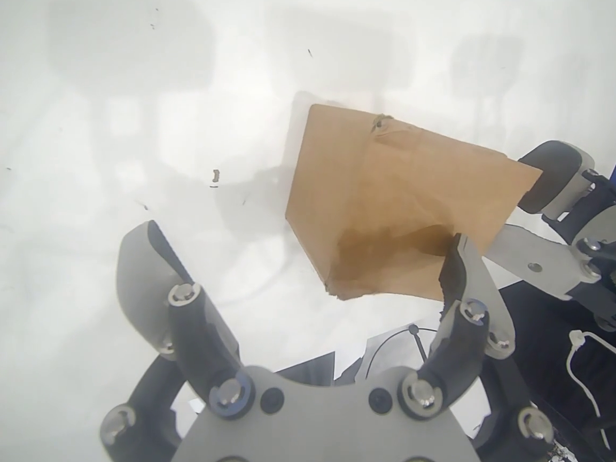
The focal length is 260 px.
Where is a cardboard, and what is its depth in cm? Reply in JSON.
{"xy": [381, 191], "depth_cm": 10.1}
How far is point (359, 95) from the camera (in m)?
0.166
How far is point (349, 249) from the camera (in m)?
0.110
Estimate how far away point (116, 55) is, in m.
0.114
